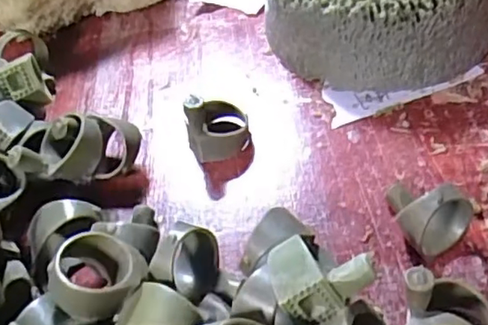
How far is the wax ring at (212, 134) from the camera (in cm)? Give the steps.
Opposite edges: (216, 99), (216, 162)
Actual span ≈ 2.6 cm
Apparent span = 162 - 99 = 63 px
Focal length ≈ 590 px
Distance from the camera = focal length · actual span / apparent span = 590 · 2.6 / 63 = 24.3 cm
